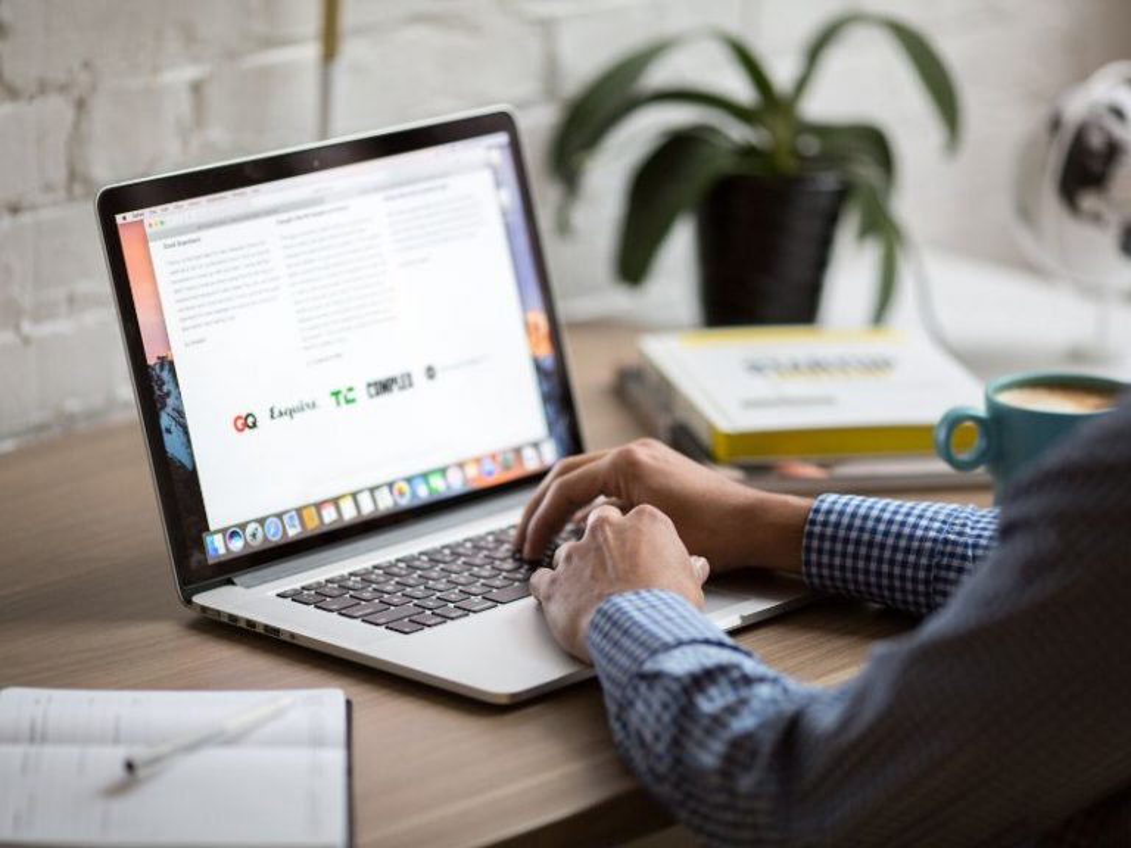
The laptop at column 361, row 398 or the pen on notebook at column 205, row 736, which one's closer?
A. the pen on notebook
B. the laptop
A.

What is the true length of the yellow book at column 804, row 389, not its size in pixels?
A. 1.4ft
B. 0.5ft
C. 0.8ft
C.

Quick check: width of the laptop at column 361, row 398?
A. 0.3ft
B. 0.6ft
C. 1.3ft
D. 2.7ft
C.

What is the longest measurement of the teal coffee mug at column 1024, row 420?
0.4ft

